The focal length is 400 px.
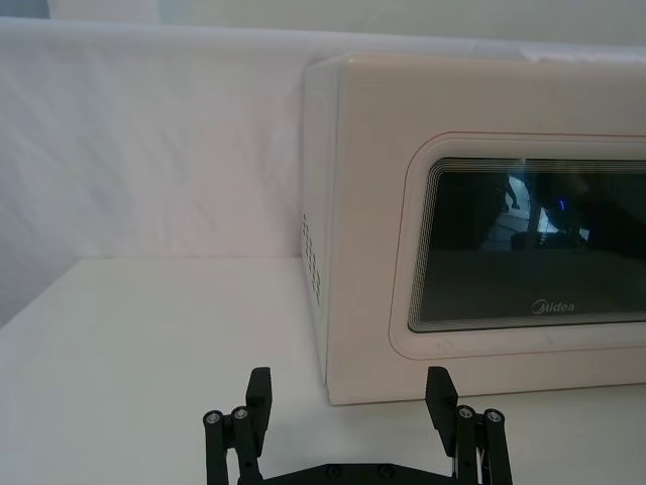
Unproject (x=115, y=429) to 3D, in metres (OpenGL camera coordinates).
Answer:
(-0.152, -0.135, -0.285)

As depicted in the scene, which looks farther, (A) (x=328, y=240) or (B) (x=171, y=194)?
(B) (x=171, y=194)

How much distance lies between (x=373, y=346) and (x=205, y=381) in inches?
6.02

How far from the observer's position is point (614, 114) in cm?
23.3

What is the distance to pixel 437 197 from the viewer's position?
0.244 m

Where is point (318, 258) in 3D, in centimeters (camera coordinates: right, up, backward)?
(-0.7, -1.3, -33.2)

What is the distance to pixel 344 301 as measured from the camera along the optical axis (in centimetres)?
26.2

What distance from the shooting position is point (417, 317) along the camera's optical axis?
279 millimetres

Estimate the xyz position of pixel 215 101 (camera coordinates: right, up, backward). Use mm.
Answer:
(-136, 173, -489)

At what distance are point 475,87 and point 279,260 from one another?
402mm

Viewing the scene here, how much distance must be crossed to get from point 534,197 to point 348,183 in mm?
123

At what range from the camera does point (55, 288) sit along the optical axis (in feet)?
1.542

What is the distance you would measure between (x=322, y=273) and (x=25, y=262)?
48.1 cm

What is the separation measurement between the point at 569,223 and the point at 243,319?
1.022 feet

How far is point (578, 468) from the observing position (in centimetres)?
25.8

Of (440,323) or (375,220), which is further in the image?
(440,323)

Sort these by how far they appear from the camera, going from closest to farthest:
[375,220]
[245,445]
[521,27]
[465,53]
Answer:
[245,445] → [375,220] → [465,53] → [521,27]

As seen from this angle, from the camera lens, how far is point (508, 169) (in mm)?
243

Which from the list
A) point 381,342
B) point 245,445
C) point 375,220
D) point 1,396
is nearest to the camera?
point 245,445

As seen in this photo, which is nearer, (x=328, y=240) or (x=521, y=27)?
(x=328, y=240)

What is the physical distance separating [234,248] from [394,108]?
40.2 centimetres

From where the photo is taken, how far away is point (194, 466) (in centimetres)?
26.1

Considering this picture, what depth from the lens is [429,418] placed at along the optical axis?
299mm
